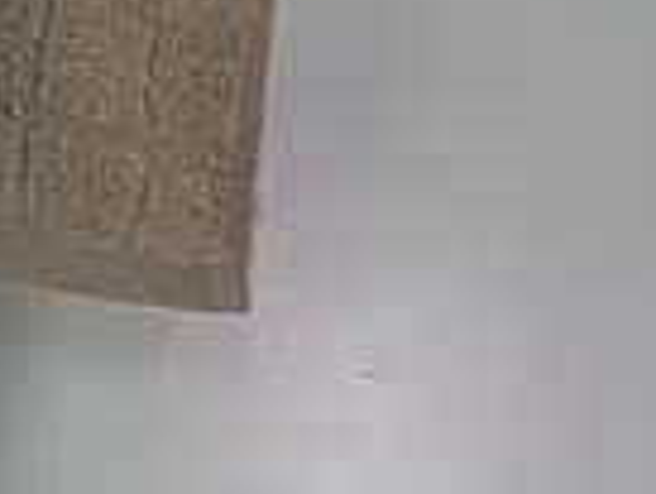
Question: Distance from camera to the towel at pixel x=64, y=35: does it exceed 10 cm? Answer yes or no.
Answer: Yes.

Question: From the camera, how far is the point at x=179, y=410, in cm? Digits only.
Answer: 28.4

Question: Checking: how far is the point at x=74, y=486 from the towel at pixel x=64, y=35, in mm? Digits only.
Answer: 113

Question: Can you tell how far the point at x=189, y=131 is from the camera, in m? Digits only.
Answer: 0.272

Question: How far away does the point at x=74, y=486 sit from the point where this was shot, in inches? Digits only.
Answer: 10.5

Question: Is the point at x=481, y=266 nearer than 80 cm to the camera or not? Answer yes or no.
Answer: Yes.

